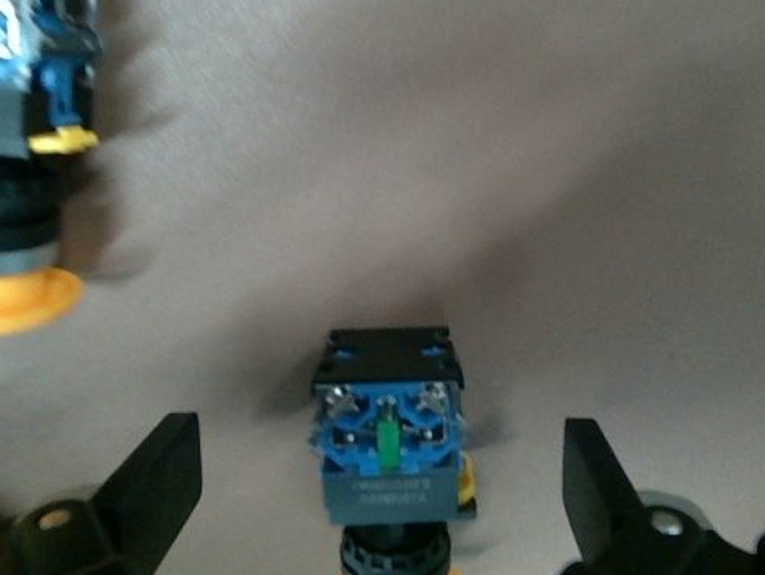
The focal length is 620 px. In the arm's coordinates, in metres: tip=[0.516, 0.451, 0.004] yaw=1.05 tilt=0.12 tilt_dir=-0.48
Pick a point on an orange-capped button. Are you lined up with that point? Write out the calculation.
Orange-capped button: pixel (389, 444)
Where the gripper would land: (387, 429)
Gap right in the image ~ 0.002 m
Gap up in the image ~ 0.009 m (as if seen from straight overhead; perspective puts the point's pixel below the landing spot)
Image right, in the arm's axes = (cos(yaw), sin(yaw)) = (cos(1.05), sin(1.05)) = (0.498, 0.867)
Image up, in the arm's axes = (-sin(yaw), cos(yaw)) = (-0.867, 0.498)
Move = gap right * image right + gap up * image up = 0.002 * (0.498, 0.867) + 0.009 * (-0.867, 0.498) = (-0.007, 0.006) m
New position = tip + move = (0.516, 0.451) + (-0.007, 0.006) = (0.509, 0.457) m
Length of the move = sqrt((-0.007)**2 + 0.006**2) = 0.009 m
Lined up (within 0.02 m)? 0.009 < 0.02, so yes
